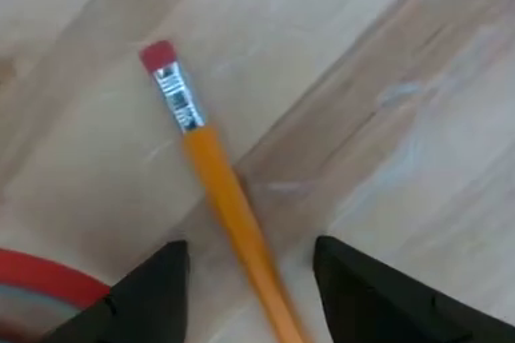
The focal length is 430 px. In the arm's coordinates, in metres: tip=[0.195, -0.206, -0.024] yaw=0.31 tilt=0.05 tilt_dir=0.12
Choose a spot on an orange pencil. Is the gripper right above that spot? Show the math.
Orange pencil: at (226, 200)
Spot straight below the gripper: (249, 253)
Gap right in the image ≈ -0.008 m
Gap up in the image ≈ 0.021 m
Image right, in the arm's axes = (cos(yaw), sin(yaw)) = (cos(0.31), sin(0.31)) = (0.952, 0.305)
Image up, in the arm's axes = (-sin(yaw), cos(yaw)) = (-0.305, 0.952)
Move = gap right × image right + gap up × image up = -0.008 × (0.952, 0.305) + 0.021 × (-0.305, 0.952) = (-0.014, 0.018) m
New position = tip + move = (0.195, -0.206) + (-0.014, 0.018) = (0.181, -0.188) m
Distance to move = √((-0.014)² + 0.018²) = 0.023 m
Lined up (within 0.02 m)? 0.023 ≥ 0.02, so no
